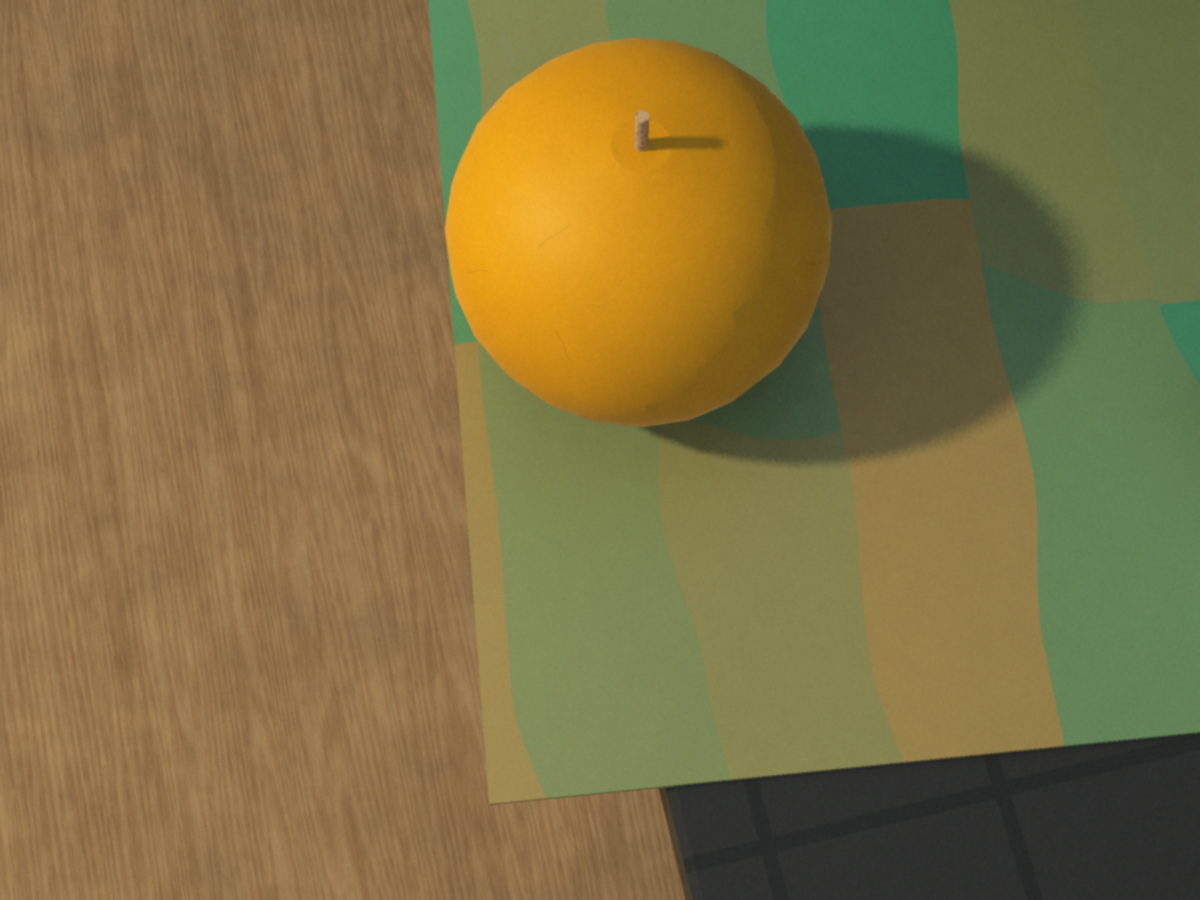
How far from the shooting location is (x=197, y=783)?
122.7 cm

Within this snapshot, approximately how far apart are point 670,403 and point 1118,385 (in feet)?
0.355

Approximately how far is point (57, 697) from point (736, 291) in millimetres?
1063

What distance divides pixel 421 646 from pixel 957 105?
93.2 cm

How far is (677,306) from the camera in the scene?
0.301 metres

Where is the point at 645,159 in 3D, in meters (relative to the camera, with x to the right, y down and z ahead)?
(0.008, -0.053, 0.299)

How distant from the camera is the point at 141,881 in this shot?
1.204 metres

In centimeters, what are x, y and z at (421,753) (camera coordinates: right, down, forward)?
(-13.3, 22.6, 123.3)

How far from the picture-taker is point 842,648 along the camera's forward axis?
0.342m

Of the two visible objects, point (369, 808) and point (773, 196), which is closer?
point (773, 196)

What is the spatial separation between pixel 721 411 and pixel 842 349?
0.100ft

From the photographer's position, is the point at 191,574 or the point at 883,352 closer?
the point at 883,352

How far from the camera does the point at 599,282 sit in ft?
0.982

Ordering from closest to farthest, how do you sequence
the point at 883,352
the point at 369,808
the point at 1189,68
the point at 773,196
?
the point at 773,196 < the point at 883,352 < the point at 1189,68 < the point at 369,808

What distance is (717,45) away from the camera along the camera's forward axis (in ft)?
1.279

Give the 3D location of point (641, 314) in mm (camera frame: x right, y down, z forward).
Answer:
(8, -25, 301)

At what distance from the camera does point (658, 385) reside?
1.024 ft

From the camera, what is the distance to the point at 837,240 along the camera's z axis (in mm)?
373

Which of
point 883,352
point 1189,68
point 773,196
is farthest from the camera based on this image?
point 1189,68

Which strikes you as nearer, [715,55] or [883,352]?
[715,55]

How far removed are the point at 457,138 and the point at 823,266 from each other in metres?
0.103

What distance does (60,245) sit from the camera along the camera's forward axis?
1.375m

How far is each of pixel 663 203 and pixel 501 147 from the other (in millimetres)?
34
